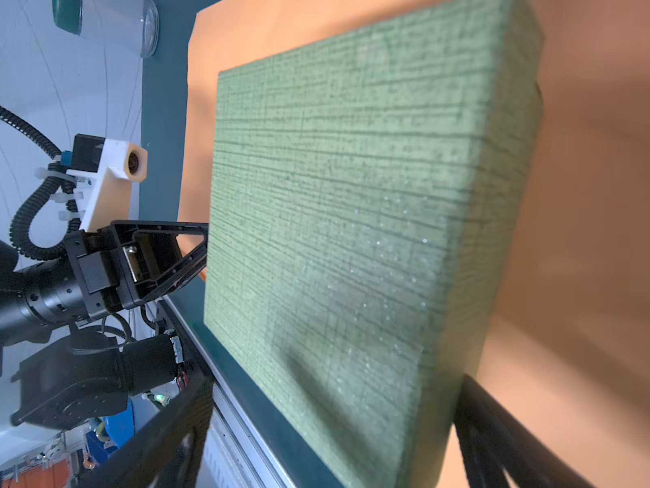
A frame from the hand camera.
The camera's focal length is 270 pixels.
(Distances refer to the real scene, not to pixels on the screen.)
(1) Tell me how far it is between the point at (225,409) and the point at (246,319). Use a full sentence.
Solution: The distance from the point at (225,409) to the point at (246,319) is 25.4 centimeters.
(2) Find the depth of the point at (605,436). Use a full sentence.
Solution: In camera coordinates, the point at (605,436) has a depth of 10.0 centimeters.
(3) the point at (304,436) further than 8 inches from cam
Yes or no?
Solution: No
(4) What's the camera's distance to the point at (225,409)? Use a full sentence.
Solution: The camera is separated from the point at (225,409) by 32.3 centimeters.
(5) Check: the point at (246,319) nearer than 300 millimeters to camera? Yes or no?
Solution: Yes
